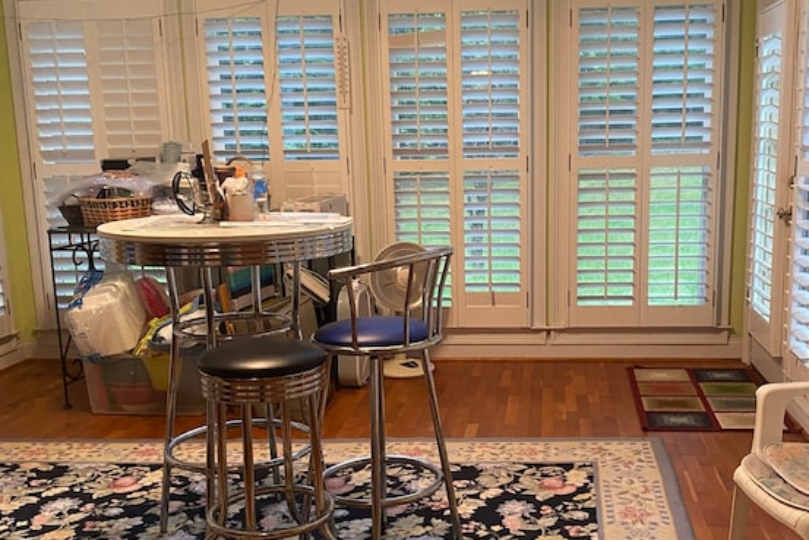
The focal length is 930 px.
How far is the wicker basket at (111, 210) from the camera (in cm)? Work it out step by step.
Endpoints: (81, 213), (151, 211)
Real span ≈ 31.8 cm
Span in the image = √((151 − 81)² + (213 − 211)²) = 70 px
Distance from the camera = focal length × real span / span in the image = 930 × 31.8 / 70 = 422.5 cm
